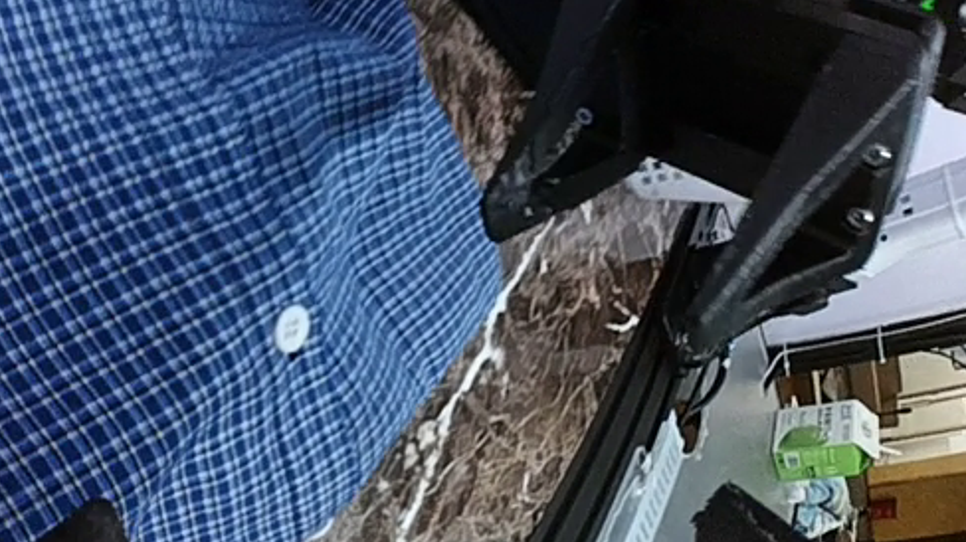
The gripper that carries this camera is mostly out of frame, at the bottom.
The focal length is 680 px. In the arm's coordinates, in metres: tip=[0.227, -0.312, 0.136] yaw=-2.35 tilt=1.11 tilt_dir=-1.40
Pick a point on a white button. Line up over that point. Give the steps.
White button: pixel (293, 321)
Going straight down, the gripper lands at: (158, 501)
Gap right in the picture ~ 0.031 m
Gap up in the picture ~ 0.048 m
Picture right, in the arm's axes = (cos(yaw), sin(yaw)) = (cos(-2.35), sin(-2.35)) = (-0.703, -0.711)
Picture up, in the arm's axes = (-sin(yaw), cos(yaw)) = (0.711, -0.703)
Move = gap right * picture right + gap up * picture up = 0.031 * (-0.703, -0.711) + 0.048 * (0.711, -0.703) = (0.012, -0.056) m
Goal = tip + move = (0.227, -0.312) + (0.012, -0.056) = (0.239, -0.368) m
Length of the move = sqrt(0.012**2 + (-0.056)**2) = 0.057 m
Lined up already (within 0.02 m)? 0.057 >= 0.02, so no
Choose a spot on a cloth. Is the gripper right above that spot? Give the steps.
Cloth: pixel (131, 238)
Going straight down, the gripper lands at: (158, 501)
Gap right in the picture ~ -0.018 m
Gap up in the picture ~ 0.058 m
Picture right, in the arm's axes = (cos(yaw), sin(yaw)) = (cos(-2.35), sin(-2.35)) = (-0.703, -0.711)
Picture up, in the arm's axes = (-sin(yaw), cos(yaw)) = (0.711, -0.703)
Move = gap right * picture right + gap up * picture up = -0.018 * (-0.703, -0.711) + 0.058 * (0.711, -0.703) = (0.054, -0.028) m
Goal = tip + move = (0.227, -0.312) + (0.054, -0.028) = (0.281, -0.340) m
Length of the move = sqrt(0.054**2 + (-0.028)**2) = 0.061 m
Lined up (within 0.02 m)? 0.061 >= 0.02, so no
